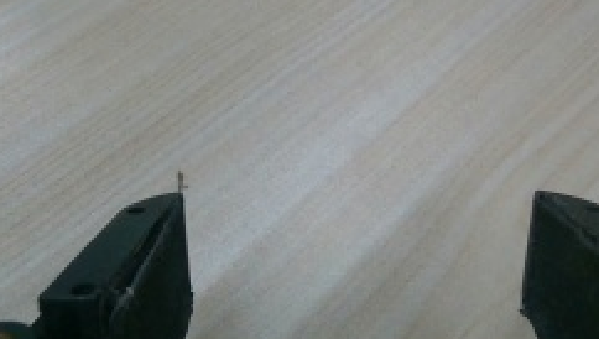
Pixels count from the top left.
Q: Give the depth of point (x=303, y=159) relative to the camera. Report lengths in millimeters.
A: Approximately 138 millimeters
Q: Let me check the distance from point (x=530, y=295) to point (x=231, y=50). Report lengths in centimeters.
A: Approximately 10.2 centimeters
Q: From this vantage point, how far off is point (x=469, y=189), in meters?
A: Approximately 0.136 meters
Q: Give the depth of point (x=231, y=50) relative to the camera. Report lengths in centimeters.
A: Approximately 15.3 centimeters
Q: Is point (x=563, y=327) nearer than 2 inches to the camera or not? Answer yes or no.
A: No
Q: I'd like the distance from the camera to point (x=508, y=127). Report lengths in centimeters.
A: Approximately 14.6 centimeters
